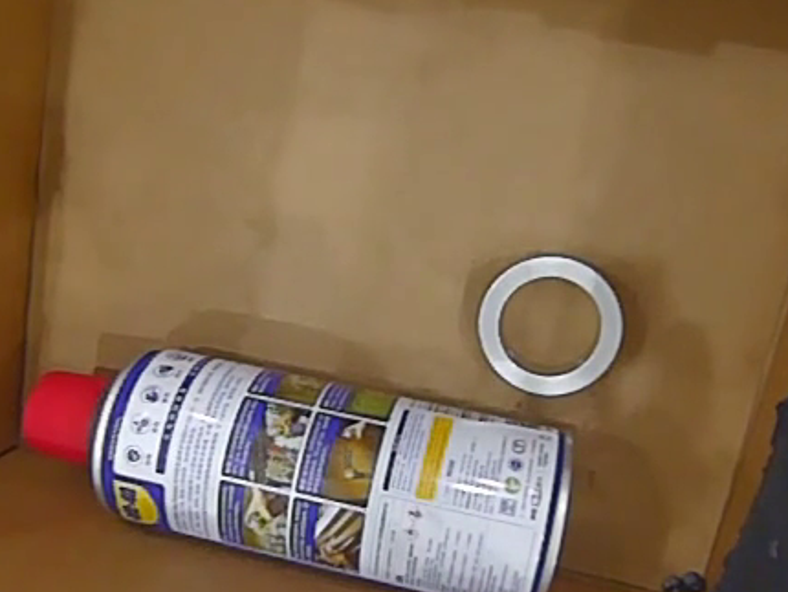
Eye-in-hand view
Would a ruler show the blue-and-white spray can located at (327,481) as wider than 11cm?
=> No
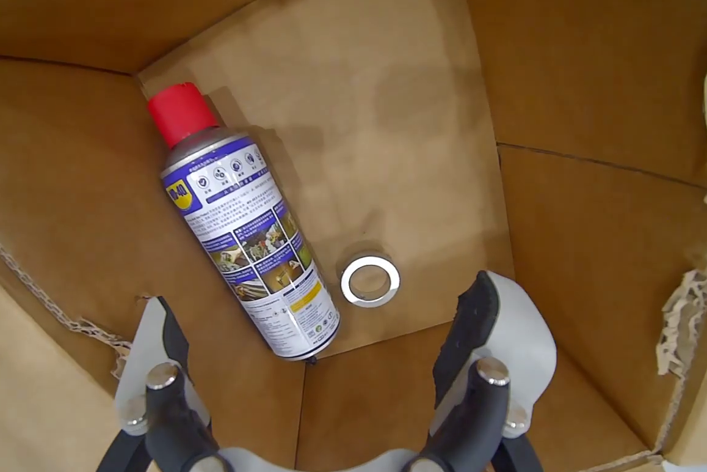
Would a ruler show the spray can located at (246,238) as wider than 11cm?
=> No
